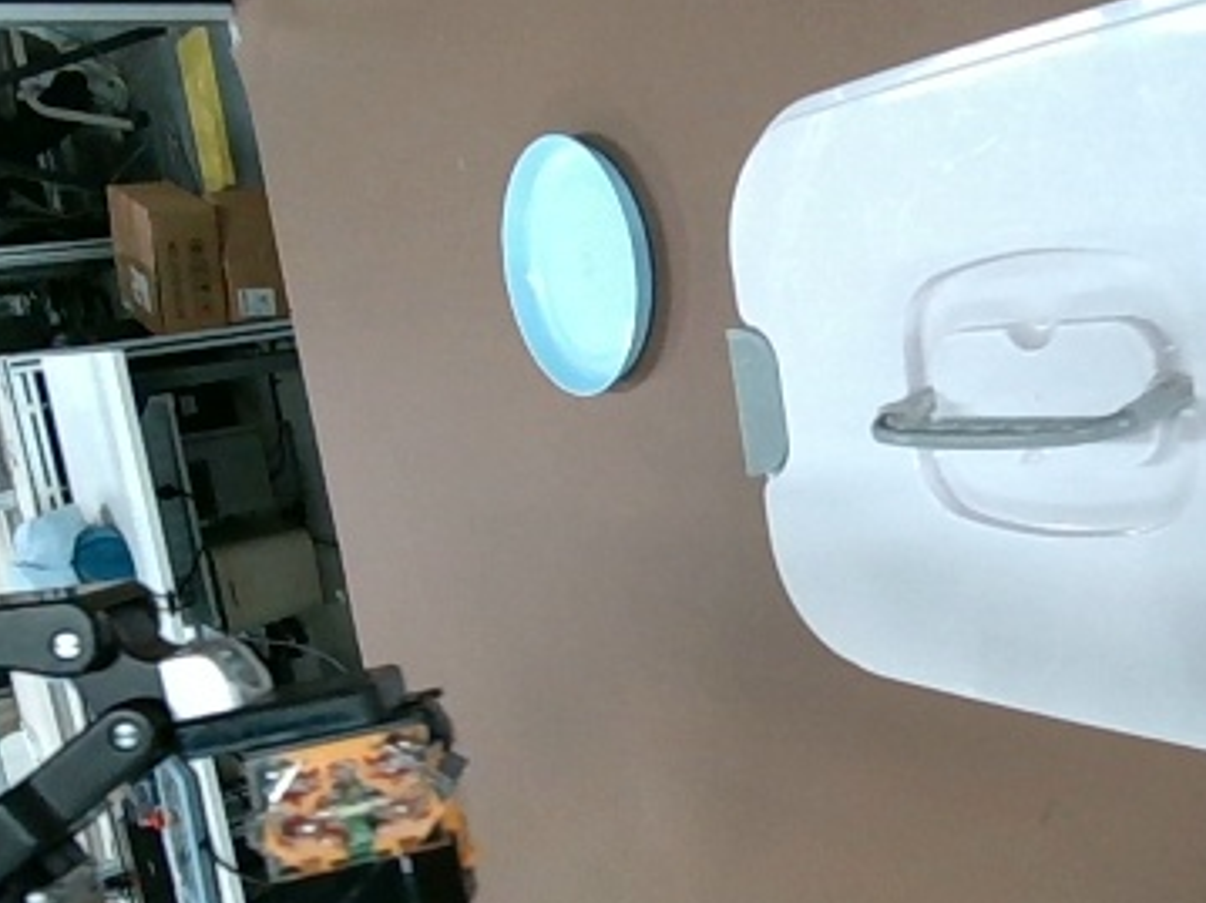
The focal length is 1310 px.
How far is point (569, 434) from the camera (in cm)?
103.1
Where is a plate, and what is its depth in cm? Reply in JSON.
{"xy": [572, 219], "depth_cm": 93.3}
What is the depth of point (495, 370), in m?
1.107
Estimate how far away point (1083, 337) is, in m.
0.426
